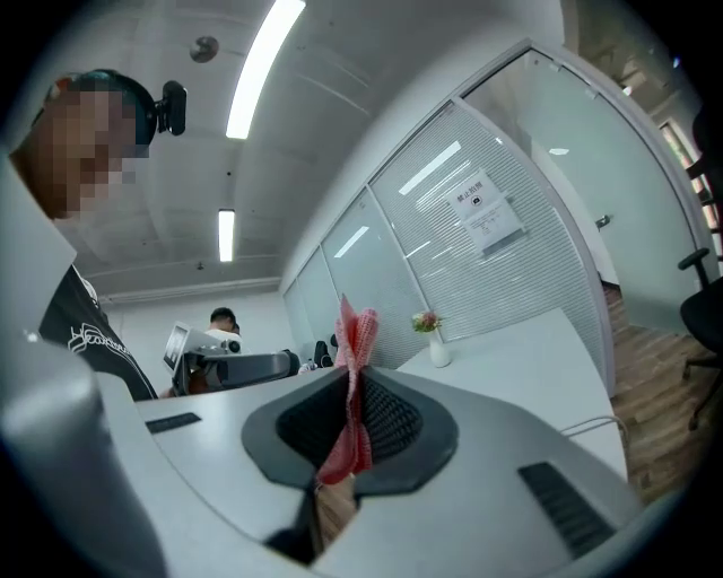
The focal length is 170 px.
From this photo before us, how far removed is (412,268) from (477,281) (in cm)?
54.1

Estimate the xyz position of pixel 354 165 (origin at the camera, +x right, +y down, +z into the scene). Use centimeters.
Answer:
(-3.3, -145.7, 184.9)

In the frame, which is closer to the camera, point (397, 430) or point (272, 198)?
point (397, 430)

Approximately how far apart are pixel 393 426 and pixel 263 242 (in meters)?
4.21

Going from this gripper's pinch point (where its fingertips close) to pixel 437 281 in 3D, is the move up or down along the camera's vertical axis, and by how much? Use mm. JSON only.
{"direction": "up", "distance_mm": 71}

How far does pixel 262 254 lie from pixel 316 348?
281.0cm

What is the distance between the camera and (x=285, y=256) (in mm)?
3764

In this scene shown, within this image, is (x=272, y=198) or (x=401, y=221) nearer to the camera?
(x=401, y=221)

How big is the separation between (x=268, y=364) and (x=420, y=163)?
169.2cm

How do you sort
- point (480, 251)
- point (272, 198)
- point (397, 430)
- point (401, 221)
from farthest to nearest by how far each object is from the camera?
point (272, 198)
point (401, 221)
point (480, 251)
point (397, 430)

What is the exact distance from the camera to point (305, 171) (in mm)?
2528

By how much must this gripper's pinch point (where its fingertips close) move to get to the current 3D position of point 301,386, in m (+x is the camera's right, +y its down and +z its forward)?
(-0.020, -0.003, -0.033)

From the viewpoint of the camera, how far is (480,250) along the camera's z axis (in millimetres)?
1011

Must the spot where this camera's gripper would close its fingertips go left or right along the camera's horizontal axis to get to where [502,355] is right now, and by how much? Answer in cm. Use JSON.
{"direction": "right", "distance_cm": 65.0}

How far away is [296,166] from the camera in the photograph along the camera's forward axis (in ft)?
7.86

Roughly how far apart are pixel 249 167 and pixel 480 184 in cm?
298.5

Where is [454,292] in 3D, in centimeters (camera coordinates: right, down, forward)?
(73.6, 6.8, 118.0)

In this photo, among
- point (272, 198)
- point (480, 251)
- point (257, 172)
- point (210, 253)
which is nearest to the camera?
point (480, 251)

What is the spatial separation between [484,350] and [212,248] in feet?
14.87

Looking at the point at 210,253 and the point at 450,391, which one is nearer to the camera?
the point at 450,391

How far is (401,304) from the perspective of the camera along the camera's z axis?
157.2 centimetres

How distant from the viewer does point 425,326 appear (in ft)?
2.86

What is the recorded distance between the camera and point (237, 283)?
11.347 ft

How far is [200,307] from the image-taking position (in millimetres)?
3224

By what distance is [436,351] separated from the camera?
0.84m

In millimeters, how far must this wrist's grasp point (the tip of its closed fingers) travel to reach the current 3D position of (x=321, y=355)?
2371

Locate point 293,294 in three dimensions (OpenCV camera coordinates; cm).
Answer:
(-142.2, 22.9, 367.1)
